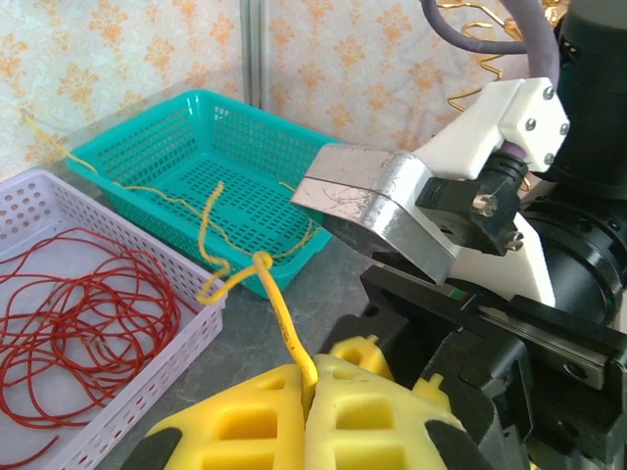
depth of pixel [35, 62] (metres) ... 0.458
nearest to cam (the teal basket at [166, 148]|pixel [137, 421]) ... pixel [137, 421]
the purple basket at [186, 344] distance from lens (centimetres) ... 38.5
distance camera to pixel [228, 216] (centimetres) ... 58.2
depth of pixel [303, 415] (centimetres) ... 6.5
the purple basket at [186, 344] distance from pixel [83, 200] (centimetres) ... 23.5
